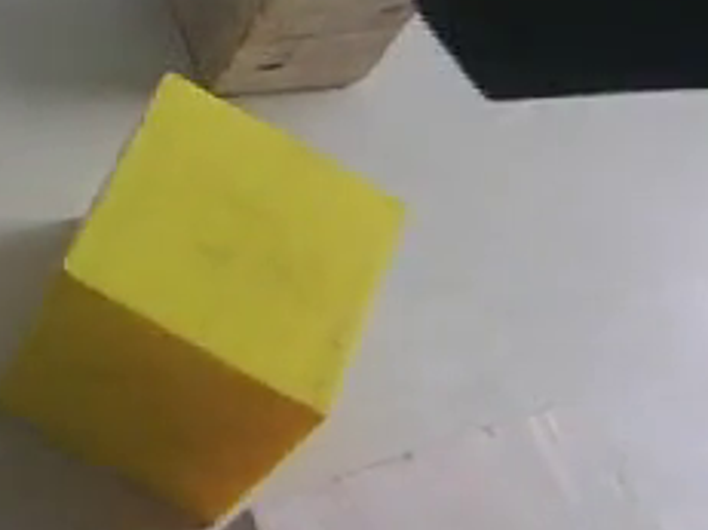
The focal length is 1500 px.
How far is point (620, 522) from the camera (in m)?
0.28
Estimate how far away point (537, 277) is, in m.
0.41
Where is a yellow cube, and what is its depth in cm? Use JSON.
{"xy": [194, 338], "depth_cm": 28.4}
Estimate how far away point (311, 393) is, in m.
0.29
